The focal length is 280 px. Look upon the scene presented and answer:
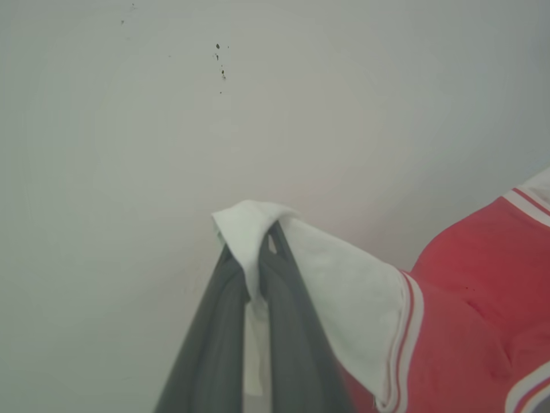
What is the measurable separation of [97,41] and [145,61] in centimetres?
4.8

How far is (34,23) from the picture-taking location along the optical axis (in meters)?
0.246

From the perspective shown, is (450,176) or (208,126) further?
(450,176)

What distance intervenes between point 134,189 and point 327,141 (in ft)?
0.867

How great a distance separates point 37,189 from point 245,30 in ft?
0.947

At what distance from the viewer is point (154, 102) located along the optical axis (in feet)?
1.000

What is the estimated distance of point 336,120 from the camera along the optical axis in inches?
15.90

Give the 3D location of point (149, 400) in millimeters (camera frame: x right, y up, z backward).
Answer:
(-179, -277, -393)

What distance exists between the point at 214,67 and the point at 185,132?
0.090 metres

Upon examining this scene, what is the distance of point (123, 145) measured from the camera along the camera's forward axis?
0.926ft

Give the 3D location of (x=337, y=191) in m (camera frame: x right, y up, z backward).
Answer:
(0.086, 0.022, -0.389)

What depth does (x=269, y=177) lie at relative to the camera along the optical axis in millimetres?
347

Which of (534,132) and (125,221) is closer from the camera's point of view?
(125,221)

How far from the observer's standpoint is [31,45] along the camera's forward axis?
245 mm

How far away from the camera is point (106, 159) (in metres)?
0.281

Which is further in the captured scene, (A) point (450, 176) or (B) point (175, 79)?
(A) point (450, 176)

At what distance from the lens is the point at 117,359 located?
35.6 cm

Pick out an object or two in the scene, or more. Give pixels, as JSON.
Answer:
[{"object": "garment", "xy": [474, 287]}]
